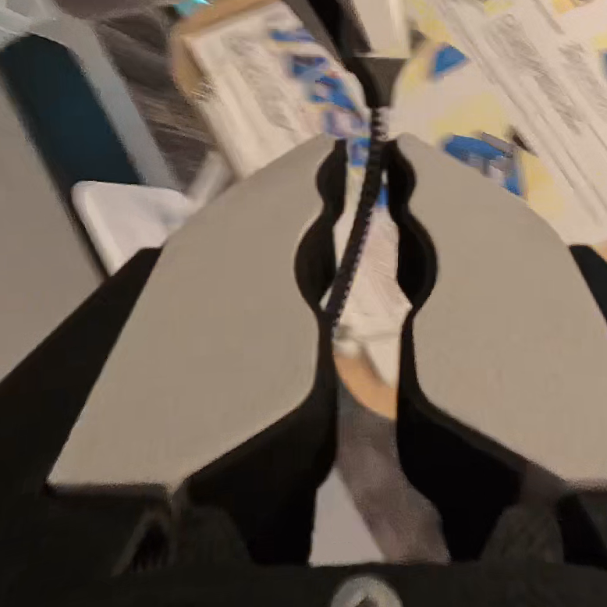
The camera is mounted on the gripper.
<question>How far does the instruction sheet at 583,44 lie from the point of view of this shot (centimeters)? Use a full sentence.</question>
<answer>In camera coordinates, the instruction sheet at 583,44 has a depth of 43.8 cm.</answer>
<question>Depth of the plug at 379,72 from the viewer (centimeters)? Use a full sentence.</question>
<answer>The plug at 379,72 sits 11.8 cm from the camera.</answer>
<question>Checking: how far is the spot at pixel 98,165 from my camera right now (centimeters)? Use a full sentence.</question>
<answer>In camera coordinates, the spot at pixel 98,165 has a depth of 54.8 cm.</answer>
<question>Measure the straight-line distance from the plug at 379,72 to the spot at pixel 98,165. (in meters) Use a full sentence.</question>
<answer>The estimated distance from the spot at pixel 98,165 to the plug at 379,72 is 0.476 m.</answer>
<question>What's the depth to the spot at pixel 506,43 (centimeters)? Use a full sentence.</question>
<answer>In this image, the depth of the spot at pixel 506,43 is roughly 43.5 cm.</answer>
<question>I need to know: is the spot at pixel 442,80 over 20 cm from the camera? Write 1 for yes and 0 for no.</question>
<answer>1</answer>
